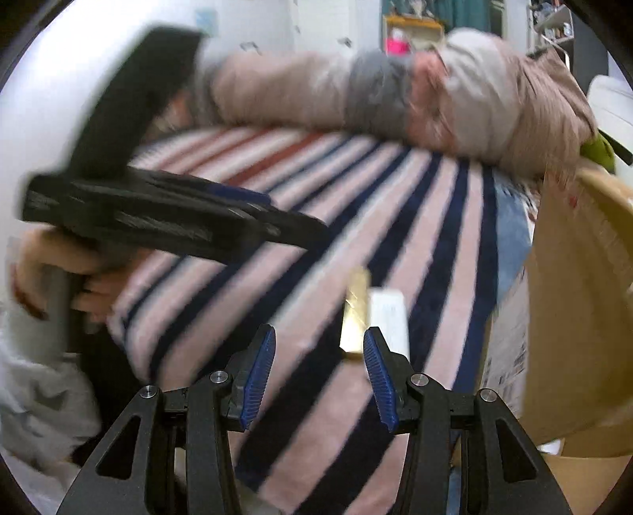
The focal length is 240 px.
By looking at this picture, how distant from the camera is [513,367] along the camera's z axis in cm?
10.8

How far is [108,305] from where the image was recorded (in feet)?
0.347

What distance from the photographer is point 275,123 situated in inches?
23.65

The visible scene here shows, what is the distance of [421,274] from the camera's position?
0.251 metres

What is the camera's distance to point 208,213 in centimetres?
8.2

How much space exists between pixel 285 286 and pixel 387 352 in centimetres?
16.8

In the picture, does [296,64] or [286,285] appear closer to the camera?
[286,285]

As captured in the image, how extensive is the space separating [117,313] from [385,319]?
1.027 ft

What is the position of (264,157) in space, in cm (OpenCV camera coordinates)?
(-10.8, -23.9, 46.8)

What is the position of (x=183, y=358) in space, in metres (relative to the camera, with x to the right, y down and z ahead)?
(-0.126, 0.084, 0.197)

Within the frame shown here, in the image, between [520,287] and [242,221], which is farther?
[520,287]

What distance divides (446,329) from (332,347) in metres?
0.112

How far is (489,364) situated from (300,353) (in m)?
0.164

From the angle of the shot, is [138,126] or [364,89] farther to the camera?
[364,89]

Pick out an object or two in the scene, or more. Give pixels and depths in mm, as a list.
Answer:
- gold box [356, 312]: 208 mm
- white box [389, 317]: 203 mm

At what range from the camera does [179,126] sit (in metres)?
0.648

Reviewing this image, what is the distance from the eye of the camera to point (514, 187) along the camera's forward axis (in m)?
0.391

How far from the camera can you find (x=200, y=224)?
0.270 ft
